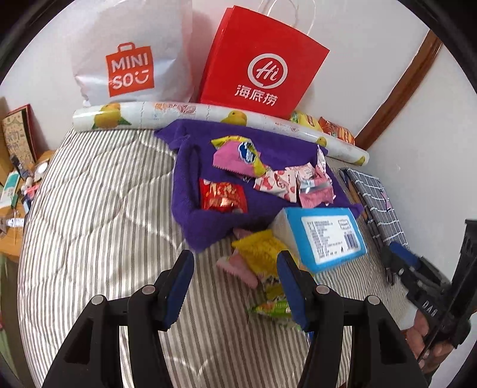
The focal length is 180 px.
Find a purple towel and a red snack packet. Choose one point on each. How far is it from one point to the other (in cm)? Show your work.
Purple towel: at (189, 136), depth ≈ 25.9 cm
Red snack packet: at (224, 197), depth ≈ 24.1 cm
Gap across the image ≈ 10.9 cm
Depth gap = 25.9 − 24.1 = 1.8 cm
Distance = √(gap across the image² + depth gap²) = √(10.9² + 1.8²) = 11.0 cm
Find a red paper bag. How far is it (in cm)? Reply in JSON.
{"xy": [262, 65], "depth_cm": 28.0}
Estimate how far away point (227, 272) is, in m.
0.215
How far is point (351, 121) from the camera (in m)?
0.575
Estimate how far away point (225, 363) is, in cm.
14.9
